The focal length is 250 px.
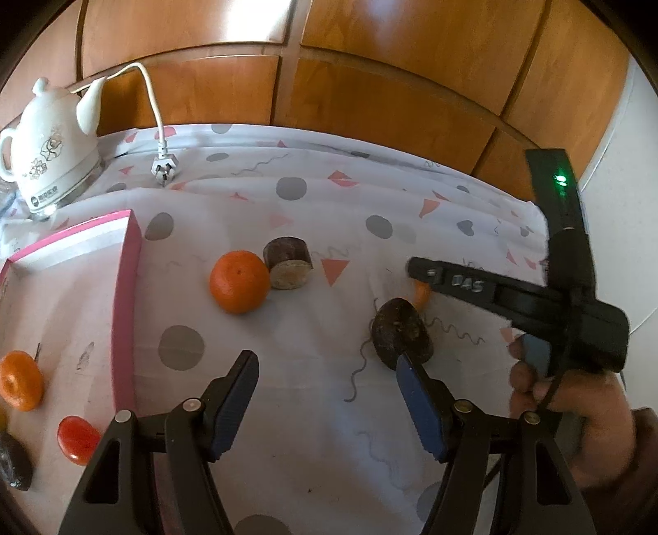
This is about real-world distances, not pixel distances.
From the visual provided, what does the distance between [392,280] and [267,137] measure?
0.27m

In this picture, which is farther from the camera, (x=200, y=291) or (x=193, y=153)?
(x=193, y=153)

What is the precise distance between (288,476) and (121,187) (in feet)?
1.09

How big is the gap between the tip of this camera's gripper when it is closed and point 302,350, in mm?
29

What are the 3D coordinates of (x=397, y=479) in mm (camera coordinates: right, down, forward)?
(42, 114, 113)

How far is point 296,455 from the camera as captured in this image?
11.3 centimetres

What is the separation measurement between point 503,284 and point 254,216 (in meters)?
0.20

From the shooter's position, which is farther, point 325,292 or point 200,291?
point 325,292

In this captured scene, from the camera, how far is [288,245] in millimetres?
167

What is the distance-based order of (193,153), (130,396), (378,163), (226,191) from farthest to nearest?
(378,163)
(193,153)
(226,191)
(130,396)

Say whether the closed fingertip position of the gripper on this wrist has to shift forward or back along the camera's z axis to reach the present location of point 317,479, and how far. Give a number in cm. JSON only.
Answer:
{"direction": "back", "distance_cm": 2.4}

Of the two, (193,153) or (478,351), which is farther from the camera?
(193,153)

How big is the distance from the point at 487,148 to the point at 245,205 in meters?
0.45

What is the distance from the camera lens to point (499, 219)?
30.0 cm

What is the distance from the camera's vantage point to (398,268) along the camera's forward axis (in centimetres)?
22.5

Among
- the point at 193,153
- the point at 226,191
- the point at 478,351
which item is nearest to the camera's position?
the point at 478,351

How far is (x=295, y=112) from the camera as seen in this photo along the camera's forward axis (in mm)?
313

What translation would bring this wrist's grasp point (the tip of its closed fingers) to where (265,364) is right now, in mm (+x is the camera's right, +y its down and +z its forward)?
(-36, 11, 12)

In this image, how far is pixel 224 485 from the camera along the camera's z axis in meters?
0.09

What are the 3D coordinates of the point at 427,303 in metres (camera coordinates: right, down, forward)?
(0.087, 0.014, 0.206)

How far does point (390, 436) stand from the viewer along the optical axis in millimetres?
131

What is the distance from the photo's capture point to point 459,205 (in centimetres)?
28.8

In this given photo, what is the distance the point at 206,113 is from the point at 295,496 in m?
0.45

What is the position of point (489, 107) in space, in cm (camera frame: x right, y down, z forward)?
(28.6, -31.5, 29.0)

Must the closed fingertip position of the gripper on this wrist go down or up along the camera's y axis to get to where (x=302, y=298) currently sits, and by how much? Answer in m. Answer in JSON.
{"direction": "up", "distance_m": 0.026}

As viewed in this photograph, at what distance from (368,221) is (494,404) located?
214mm

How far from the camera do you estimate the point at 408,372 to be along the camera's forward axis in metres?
0.09
